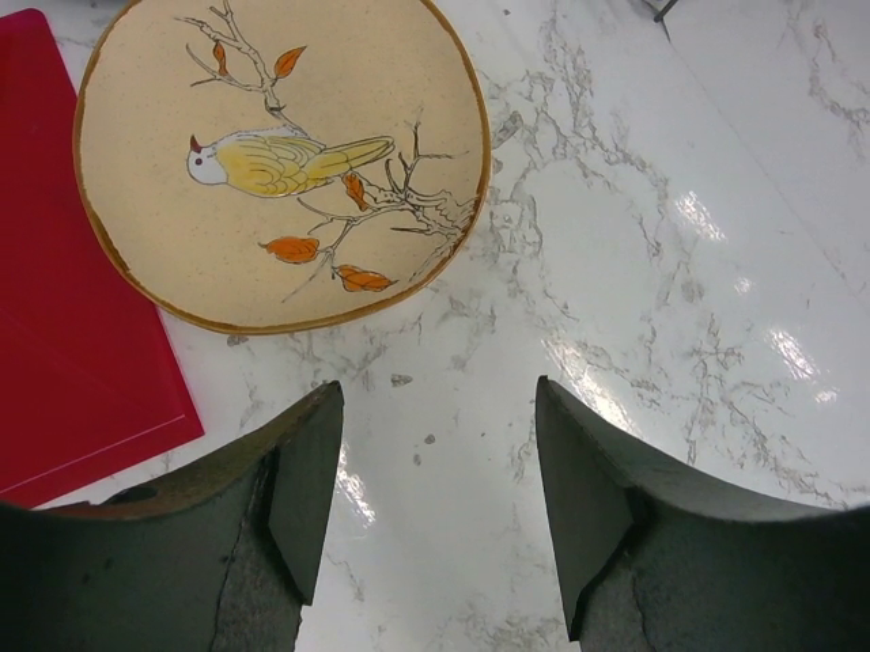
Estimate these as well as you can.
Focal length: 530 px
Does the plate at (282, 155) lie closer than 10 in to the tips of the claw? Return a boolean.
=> True
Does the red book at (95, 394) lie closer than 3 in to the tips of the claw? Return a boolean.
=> False
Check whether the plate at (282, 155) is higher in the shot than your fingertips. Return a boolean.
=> True
